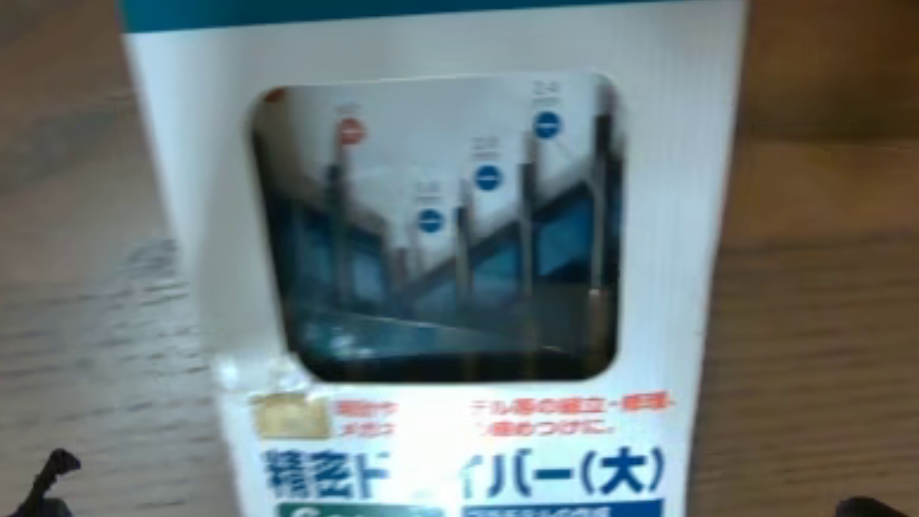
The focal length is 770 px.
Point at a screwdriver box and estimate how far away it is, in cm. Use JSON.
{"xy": [438, 72], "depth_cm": 9.4}
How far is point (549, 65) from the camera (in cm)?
9.3
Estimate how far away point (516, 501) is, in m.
0.124
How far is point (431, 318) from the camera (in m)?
0.115
